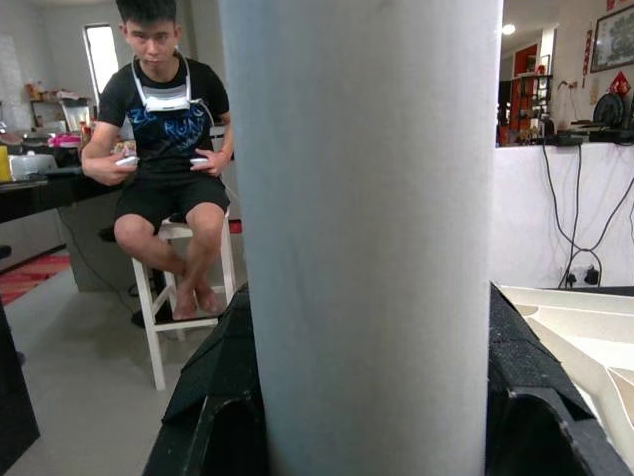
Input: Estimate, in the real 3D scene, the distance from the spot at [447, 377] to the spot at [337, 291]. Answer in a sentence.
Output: Between the spot at [447, 377] and the spot at [337, 291], the distance is 2.0cm.
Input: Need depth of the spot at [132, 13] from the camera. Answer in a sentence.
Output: The z-distance from the camera to the spot at [132, 13] is 106.5cm.
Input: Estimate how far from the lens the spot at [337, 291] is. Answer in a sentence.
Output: In this image, the depth of the spot at [337, 291] is roughly 5.4cm.
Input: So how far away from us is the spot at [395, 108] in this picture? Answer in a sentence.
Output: The spot at [395, 108] is at a depth of 5.3cm.
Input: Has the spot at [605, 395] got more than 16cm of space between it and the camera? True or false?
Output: True
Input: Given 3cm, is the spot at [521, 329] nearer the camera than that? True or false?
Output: False
